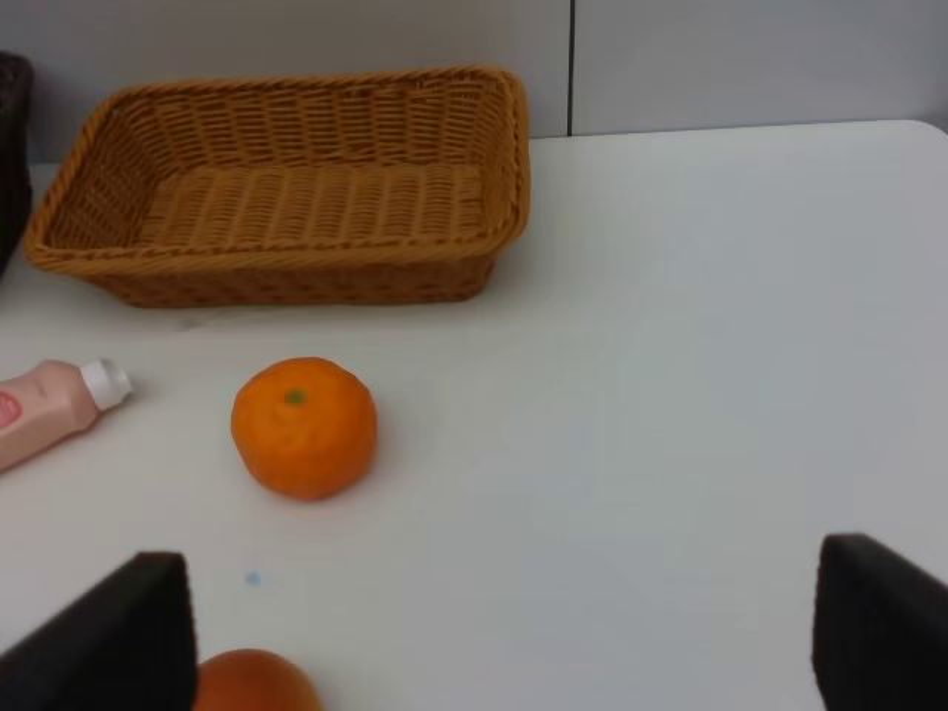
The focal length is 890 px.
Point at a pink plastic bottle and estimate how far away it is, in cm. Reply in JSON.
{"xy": [39, 416], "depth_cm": 47.0}
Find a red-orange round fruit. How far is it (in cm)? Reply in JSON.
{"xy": [251, 680], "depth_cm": 33.8}
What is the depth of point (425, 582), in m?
0.423
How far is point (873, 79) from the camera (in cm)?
64.5
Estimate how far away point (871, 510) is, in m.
0.437
